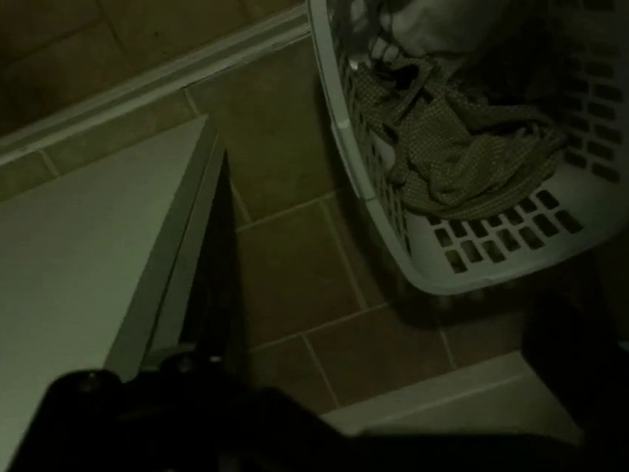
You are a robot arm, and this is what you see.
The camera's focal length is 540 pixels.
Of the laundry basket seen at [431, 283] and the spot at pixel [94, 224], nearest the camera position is the spot at pixel [94, 224].
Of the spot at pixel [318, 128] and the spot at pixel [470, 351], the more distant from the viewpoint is the spot at pixel [470, 351].
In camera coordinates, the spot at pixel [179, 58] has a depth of 1.26 metres.
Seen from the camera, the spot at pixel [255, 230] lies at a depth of 1.13 metres.
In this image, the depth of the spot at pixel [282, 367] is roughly 1.32 metres.
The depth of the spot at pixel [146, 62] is 1.26 metres.
